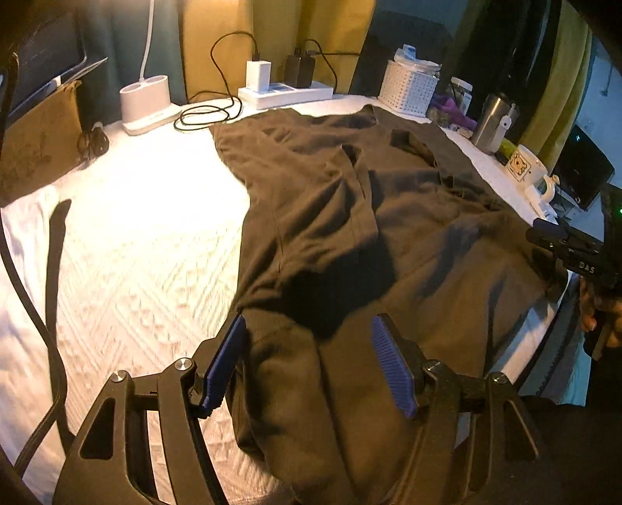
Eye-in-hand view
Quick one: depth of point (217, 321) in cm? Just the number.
15
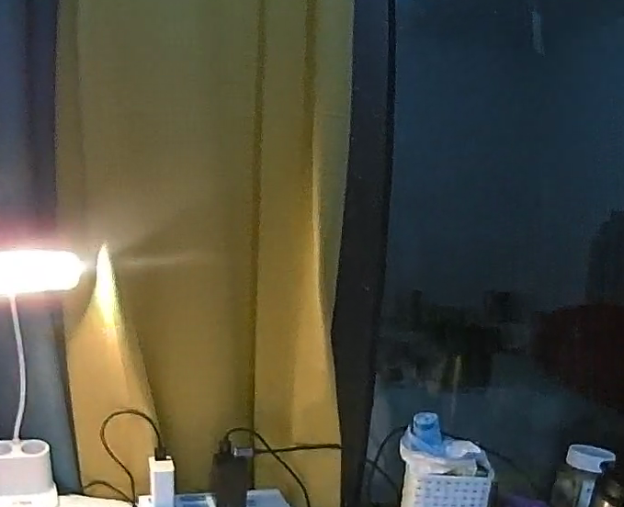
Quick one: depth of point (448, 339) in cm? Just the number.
72
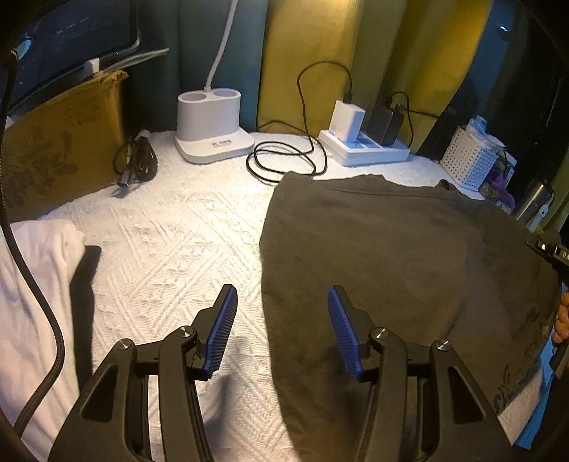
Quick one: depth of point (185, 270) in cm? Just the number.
16
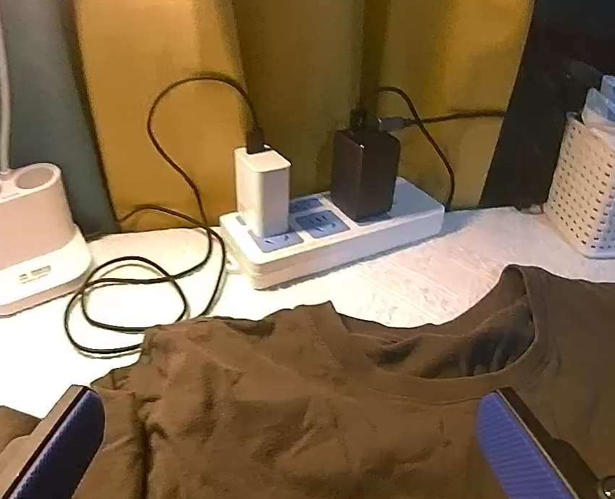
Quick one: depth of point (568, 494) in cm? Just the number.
6
